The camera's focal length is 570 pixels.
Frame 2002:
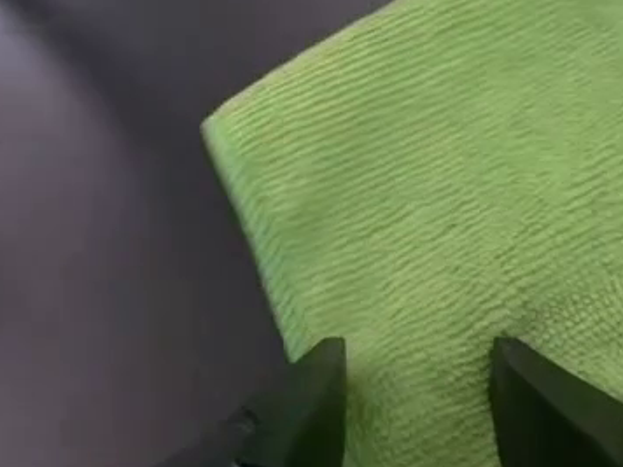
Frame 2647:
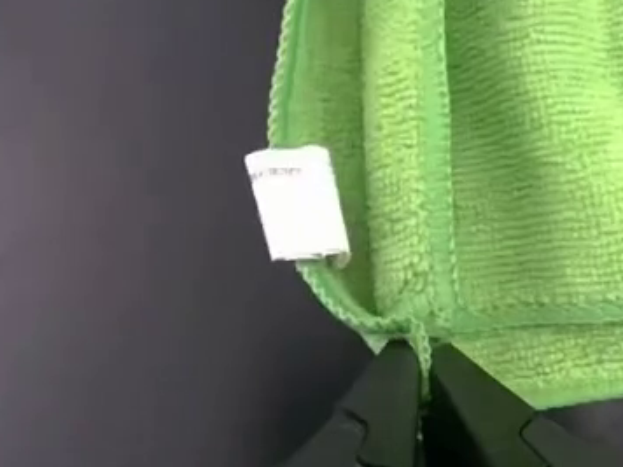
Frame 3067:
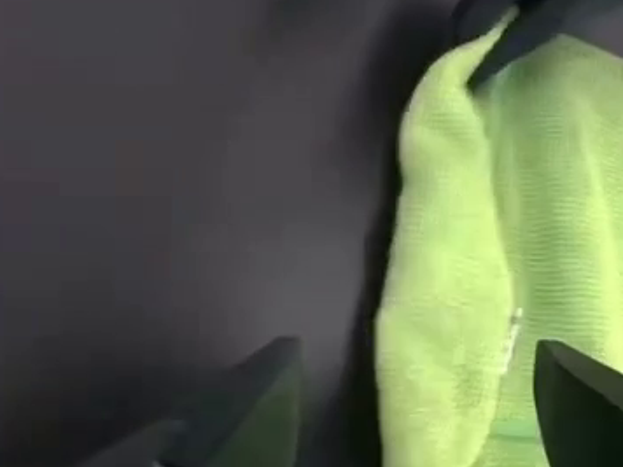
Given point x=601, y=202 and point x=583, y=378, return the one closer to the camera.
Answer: point x=583, y=378
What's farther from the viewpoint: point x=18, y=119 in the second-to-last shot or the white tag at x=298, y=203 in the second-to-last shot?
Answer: point x=18, y=119 in the second-to-last shot
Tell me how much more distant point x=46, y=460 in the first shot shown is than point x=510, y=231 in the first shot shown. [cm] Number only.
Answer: 2.2
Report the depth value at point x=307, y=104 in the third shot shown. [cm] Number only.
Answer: 17.9
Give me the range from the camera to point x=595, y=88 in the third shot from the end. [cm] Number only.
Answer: 12.1
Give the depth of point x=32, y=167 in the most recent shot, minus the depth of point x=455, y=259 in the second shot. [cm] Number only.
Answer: 3.9
